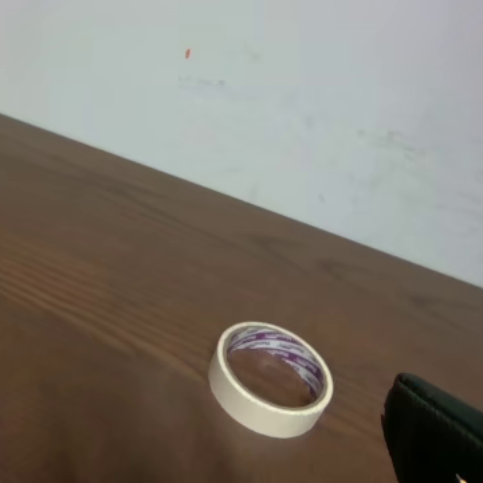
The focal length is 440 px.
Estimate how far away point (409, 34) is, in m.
0.489
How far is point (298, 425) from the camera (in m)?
0.299
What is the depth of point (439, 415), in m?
0.076
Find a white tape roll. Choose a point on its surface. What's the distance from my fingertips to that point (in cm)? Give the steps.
Where the fingertips would meet: pixel (177, 396), depth ≈ 9.5 cm
White tape roll: pixel (281, 421), depth ≈ 29.4 cm
Ahead = object depth − fingertip depth = 29.4 − 9.5 = 19.9 cm
Right of the fingertips ≈ 6.8 cm
Down from the fingertips ≈ 8.8 cm
Total distance = √(ahead² + right² + down²) = √(19.9² + 6.8² + 8.8²) = 22.8 cm
